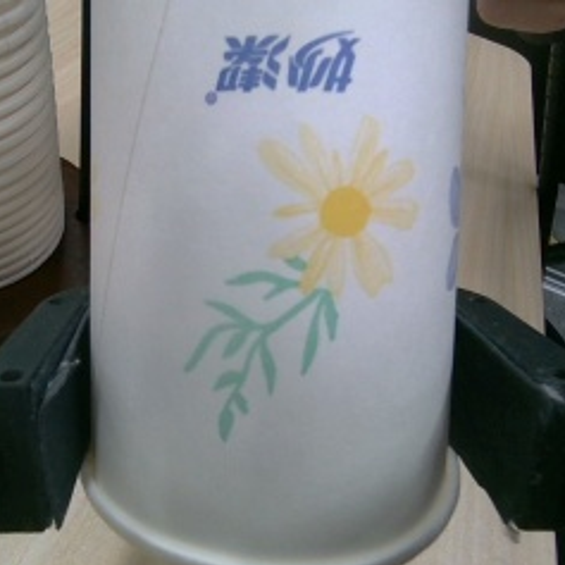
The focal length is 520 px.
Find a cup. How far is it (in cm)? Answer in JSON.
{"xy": [277, 296], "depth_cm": 5.5}
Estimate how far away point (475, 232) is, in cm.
27.8
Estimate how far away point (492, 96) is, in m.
0.396
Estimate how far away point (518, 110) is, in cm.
39.0
